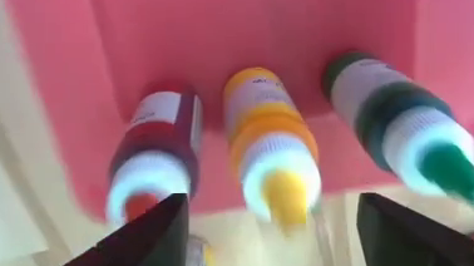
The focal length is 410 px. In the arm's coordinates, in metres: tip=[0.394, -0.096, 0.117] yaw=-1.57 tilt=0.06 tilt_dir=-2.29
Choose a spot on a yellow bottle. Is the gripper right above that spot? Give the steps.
Yellow bottle: pixel (272, 142)
Where the gripper would land: (271, 168)
Gap right in the image ≈ 0.001 m
Gap up in the image ≈ 0.006 m
Image right, in the arm's axes = (cos(yaw), sin(yaw)) = (cos(-1.57), sin(-1.57)) = (0.001, -1.000)
Image up, in the arm's axes = (-sin(yaw), cos(yaw)) = (1.000, 0.001)
Move = gap right · image right + gap up · image up = 0.001 · (0.001, -1.000) + 0.006 · (1.000, 0.001) = (0.006, -0.001) m
Target = tip + move = (0.394, -0.096) + (0.006, -0.001) = (0.400, -0.097) m
Length of the move = √(0.006² + (-0.001)²) = 0.006 m
Lined up (within 0.02 m)? 0.006 < 0.02, so yes
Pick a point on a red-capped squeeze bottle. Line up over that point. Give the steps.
Red-capped squeeze bottle: pixel (154, 159)
Where the gripper would land: (271, 168)
Gap right in the image ≈ -0.040 m
Gap up in the image ≈ 0.000 m
Image right, in the arm's axes = (cos(yaw), sin(yaw)) = (cos(-1.57), sin(-1.57)) = (0.001, -1.000)
Image up, in the arm's axes = (-sin(yaw), cos(yaw)) = (1.000, 0.001)
Move = gap right · image right + gap up · image up = -0.040 · (0.001, -1.000) + 0.000 · (1.000, 0.001) = (0.000, 0.040) m
Target = tip + move = (0.394, -0.096) + (0.000, 0.040) = (0.394, -0.056) m
Length of the move = √(0.000² + 0.040²) = 0.040 m
Lined up already (within 0.02 m)? 0.040 ≥ 0.02, so no
